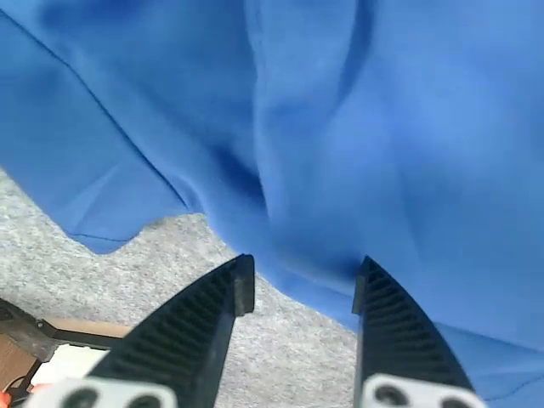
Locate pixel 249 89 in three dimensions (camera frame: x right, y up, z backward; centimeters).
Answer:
(-1.0, 3.7, -12.3)

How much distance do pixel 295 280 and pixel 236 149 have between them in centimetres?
6.0

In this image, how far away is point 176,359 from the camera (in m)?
0.085

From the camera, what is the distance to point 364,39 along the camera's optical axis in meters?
0.106

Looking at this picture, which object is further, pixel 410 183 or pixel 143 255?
pixel 143 255

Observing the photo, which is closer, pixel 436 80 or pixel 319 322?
pixel 436 80

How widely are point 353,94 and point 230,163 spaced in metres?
0.048

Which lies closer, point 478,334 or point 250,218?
point 250,218

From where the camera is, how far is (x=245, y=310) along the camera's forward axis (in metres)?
0.125

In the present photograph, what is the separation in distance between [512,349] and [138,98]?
0.617 ft

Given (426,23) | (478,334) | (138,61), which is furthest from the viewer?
(478,334)

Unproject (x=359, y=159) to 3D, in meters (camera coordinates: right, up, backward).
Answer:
(0.027, 0.015, -0.130)

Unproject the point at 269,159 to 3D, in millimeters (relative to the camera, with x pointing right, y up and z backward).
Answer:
(-4, 15, -130)

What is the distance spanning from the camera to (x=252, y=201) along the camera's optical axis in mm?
141

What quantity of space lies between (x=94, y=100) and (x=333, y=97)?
0.274ft

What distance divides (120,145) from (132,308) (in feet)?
0.382

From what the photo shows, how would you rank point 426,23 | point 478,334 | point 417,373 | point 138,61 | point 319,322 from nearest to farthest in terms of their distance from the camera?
point 417,373 → point 426,23 → point 138,61 → point 478,334 → point 319,322

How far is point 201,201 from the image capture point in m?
0.142

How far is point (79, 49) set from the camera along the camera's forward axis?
0.129 m

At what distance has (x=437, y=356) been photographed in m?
0.084

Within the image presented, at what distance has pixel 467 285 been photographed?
6.12 inches

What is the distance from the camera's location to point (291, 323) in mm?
202

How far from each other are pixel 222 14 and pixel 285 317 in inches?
5.73
